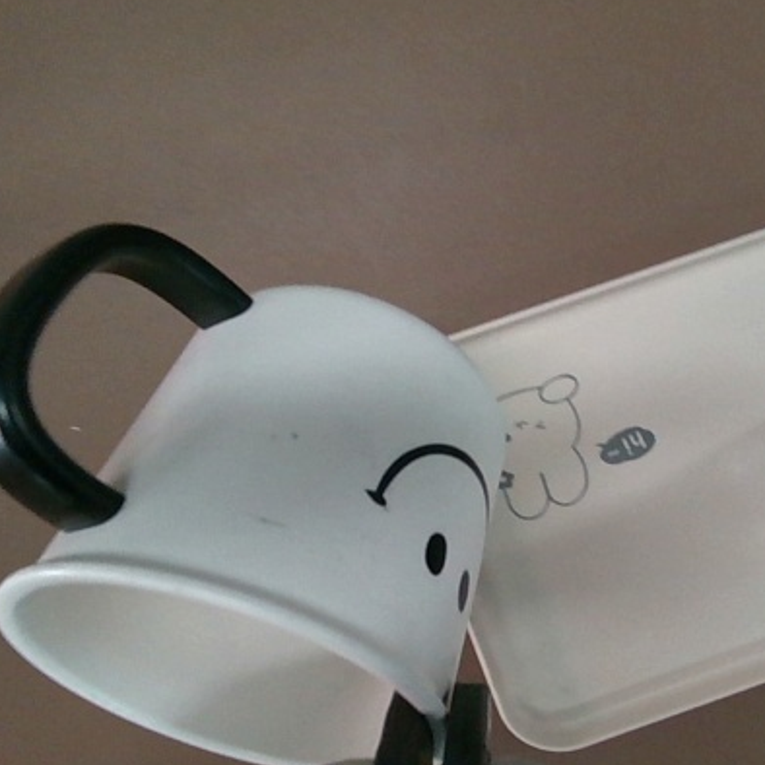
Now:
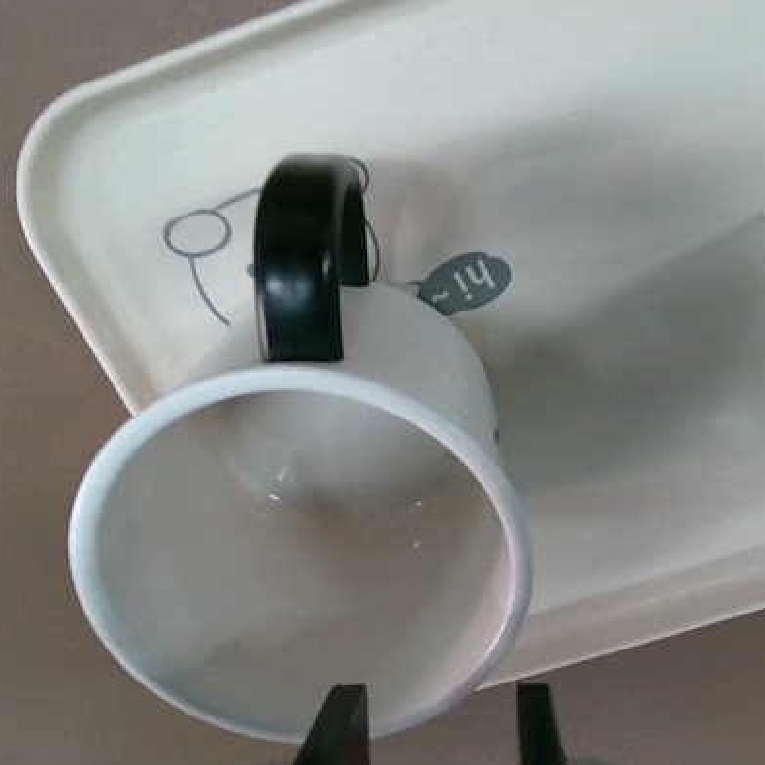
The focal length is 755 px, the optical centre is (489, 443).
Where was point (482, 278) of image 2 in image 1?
[638, 442]
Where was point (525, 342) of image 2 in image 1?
[662, 480]
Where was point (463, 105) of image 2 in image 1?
[631, 347]
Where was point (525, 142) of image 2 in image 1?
[664, 366]
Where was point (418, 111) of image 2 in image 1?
[607, 350]
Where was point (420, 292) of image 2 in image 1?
[602, 450]
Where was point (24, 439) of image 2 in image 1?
hidden
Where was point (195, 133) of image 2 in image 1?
[485, 362]
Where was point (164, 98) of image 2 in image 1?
[471, 344]
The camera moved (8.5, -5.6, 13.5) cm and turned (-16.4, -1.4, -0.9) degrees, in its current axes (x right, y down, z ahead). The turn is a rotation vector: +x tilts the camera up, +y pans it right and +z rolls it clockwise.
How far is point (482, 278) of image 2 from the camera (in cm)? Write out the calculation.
Same point in image 1: (638, 442)
Lens distortion: small
With the camera's turn undone = (638, 442) rotated by (16.4, 1.4, 0.9) degrees = (666, 222)
Shift in x = 666 − 482 = 184 px
Pixels from centre = 666 − 489 = 177 px
Depth = (focal length × move right − pixels from centre × move ahead) ÷ shift = (755 × 8.5 − 177 × 13.5) ÷ 184 = (6417.5 − 2389.5) ÷ 184 = 4028 ÷ 184 = 21.9 cm
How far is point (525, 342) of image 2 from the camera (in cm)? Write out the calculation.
Same point in image 1: (662, 480)
Lens distortion: small
With the camera's turn undone = (662, 480) rotated by (16.4, 1.4, 0.9) degrees = (688, 263)
Shift in x = 688 − 525 = 163 px
Pixels from centre = 688 − 489 = 199 px
Depth = (focal length × move right − pixels from centre × move ahead) ÷ shift = (755 × 8.5 − 199 × 13.5) ÷ 163 = (6417.5 − 2686.5) ÷ 163 = 3731 ÷ 163 = 22.9 cm
